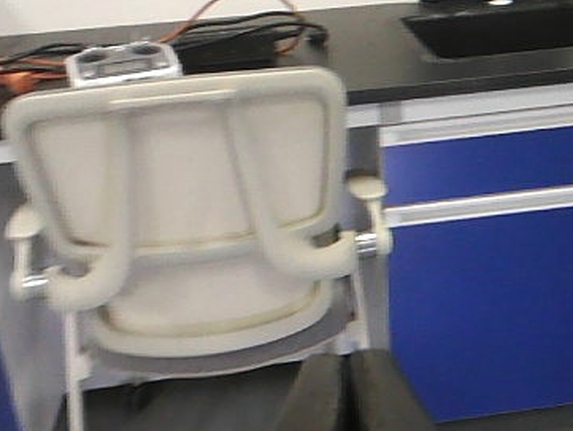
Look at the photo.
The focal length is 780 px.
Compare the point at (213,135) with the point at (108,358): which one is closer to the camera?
point at (213,135)
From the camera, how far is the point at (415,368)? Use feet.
4.7
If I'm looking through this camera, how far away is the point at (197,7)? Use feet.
6.0
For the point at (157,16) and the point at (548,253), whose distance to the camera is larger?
point at (157,16)
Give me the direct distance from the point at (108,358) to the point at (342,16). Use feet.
3.0
